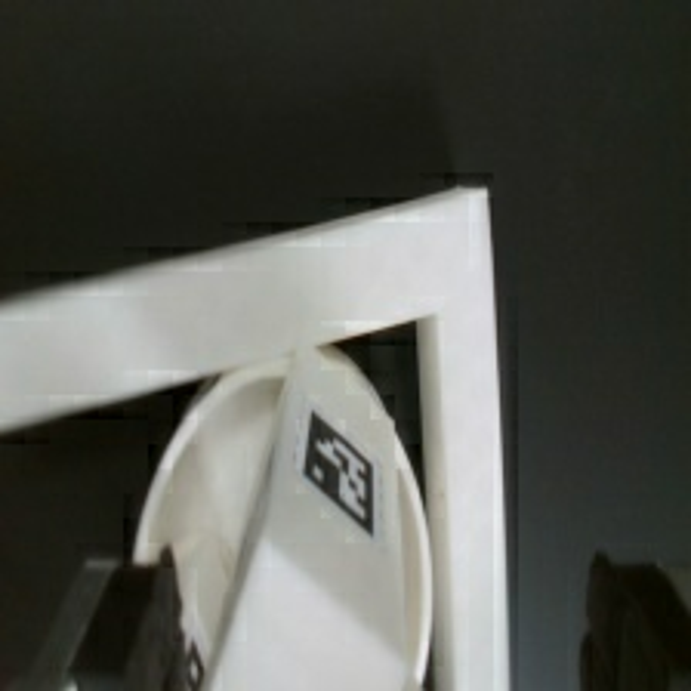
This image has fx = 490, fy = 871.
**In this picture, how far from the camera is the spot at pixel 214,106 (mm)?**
The camera is separated from the spot at pixel 214,106 by 175 millimeters.

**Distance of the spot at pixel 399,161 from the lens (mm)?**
The estimated depth of the spot at pixel 399,161 from the camera is 185 millimeters.

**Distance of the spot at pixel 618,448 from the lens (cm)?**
The spot at pixel 618,448 has a depth from the camera of 20.9 centimeters.

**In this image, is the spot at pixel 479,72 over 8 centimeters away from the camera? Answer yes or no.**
Yes.

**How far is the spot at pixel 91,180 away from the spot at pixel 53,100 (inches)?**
The distance from the spot at pixel 91,180 to the spot at pixel 53,100 is 0.7 inches.

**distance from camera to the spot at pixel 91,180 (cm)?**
The spot at pixel 91,180 appears at a camera distance of 17.2 centimeters.

